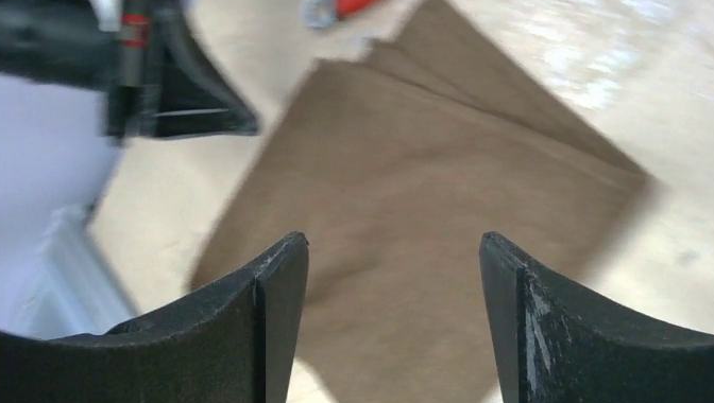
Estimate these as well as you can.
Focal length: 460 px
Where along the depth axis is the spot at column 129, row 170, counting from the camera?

52.4 cm

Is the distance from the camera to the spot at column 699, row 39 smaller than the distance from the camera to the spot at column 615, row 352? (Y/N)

N

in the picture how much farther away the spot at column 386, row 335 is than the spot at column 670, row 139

9.4 cm

